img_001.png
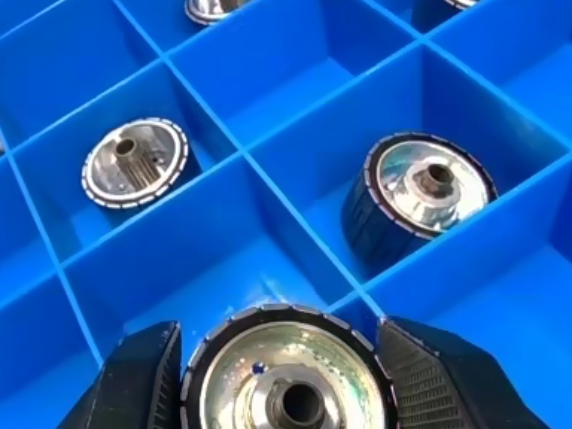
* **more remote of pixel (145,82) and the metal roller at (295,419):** Pixel (145,82)
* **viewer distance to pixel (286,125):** 154 mm
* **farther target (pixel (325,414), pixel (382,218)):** Pixel (382,218)
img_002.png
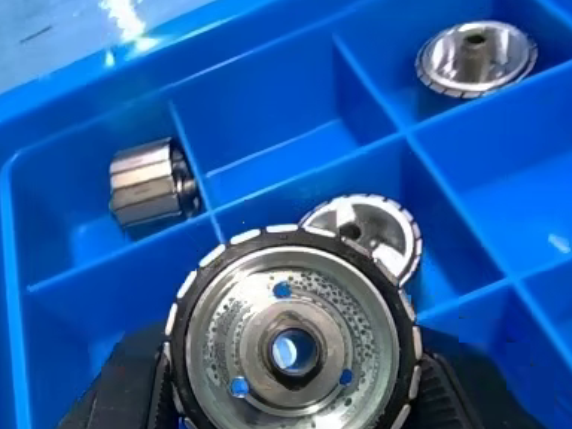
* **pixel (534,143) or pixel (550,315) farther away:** Pixel (534,143)
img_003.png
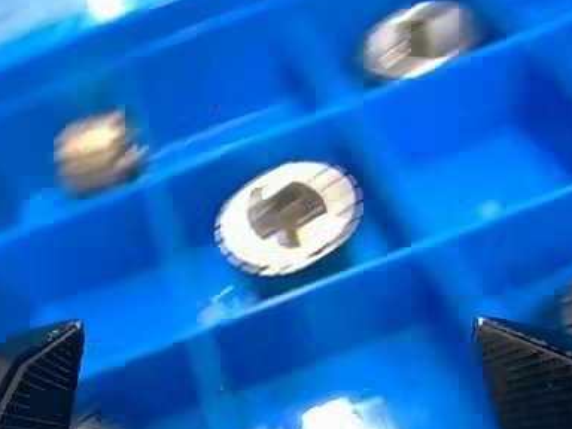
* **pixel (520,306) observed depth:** 152 mm
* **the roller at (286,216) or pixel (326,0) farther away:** Pixel (326,0)
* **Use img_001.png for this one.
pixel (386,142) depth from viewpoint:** 156 mm
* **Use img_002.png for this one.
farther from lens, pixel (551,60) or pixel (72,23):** Pixel (72,23)
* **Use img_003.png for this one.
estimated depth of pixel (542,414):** 86 mm
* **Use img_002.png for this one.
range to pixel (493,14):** 201 mm
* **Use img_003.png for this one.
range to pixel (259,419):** 143 mm
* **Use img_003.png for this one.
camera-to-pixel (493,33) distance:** 178 mm
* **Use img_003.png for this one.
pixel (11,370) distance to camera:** 71 mm
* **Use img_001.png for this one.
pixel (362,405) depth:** 93 mm
